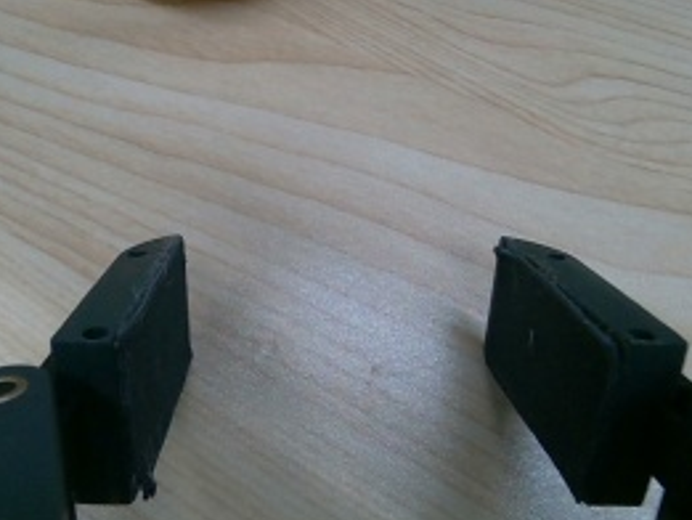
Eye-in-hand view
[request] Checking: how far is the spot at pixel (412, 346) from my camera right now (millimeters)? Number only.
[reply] 109
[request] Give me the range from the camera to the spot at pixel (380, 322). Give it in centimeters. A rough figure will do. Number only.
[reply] 11
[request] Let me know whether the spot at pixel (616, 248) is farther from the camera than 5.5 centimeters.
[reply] yes
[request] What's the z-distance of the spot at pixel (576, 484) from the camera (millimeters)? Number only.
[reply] 68
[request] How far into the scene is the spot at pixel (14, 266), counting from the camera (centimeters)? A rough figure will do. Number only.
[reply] 11
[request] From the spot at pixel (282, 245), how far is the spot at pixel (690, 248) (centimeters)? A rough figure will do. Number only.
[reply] 8
